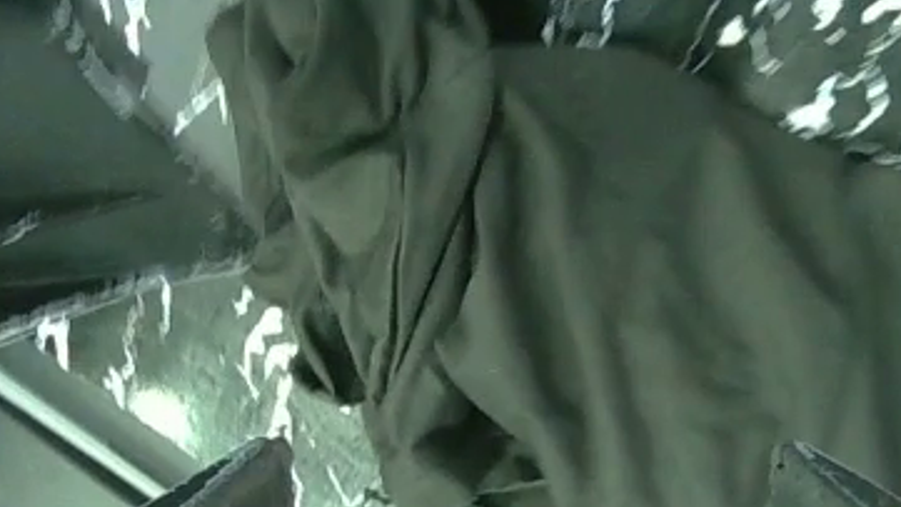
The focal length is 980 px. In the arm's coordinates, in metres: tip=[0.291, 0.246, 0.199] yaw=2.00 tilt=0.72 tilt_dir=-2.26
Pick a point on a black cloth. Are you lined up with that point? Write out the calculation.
Black cloth: at (582, 285)
Where the gripper would land if lowered straight down: (704, 299)
Offset right in the picture ≈ -0.031 m
Offset up in the picture ≈ 0.004 m
Picture right, in the arm's axes = (cos(yaw), sin(yaw)) = (cos(2.00), sin(2.00)) = (-0.416, 0.909)
Picture up, in the arm's axes = (-sin(yaw), cos(yaw)) = (-0.909, -0.416)
Move = offset right × picture right + offset up × picture up = -0.031 × (-0.416, 0.909) + 0.004 × (-0.909, -0.416) = (0.009, -0.030) m
Goal = tip + move = (0.291, 0.246) + (0.009, -0.030) = (0.300, 0.216) m
Length of the move = √(0.009² + (-0.030)²) = 0.031 m
Lined up (within 0.02 m)? 0.031 ≥ 0.02, so no
